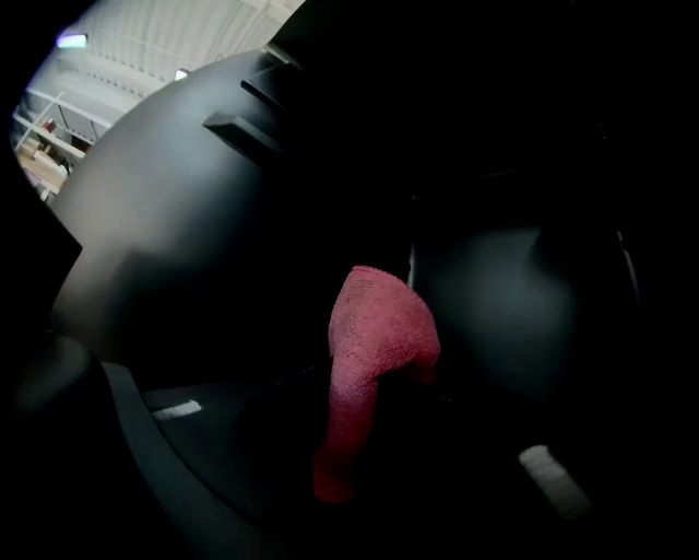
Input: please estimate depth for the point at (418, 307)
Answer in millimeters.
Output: The depth is 94mm.
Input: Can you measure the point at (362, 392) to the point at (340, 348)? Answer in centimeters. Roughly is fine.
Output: 3cm
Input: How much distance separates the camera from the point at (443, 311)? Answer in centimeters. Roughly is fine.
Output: I'd estimate 18cm.
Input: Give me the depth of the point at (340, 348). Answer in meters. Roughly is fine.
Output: Around 0.09m.
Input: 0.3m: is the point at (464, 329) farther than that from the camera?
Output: Nope.
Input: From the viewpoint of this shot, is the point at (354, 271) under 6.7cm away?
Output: Nope.
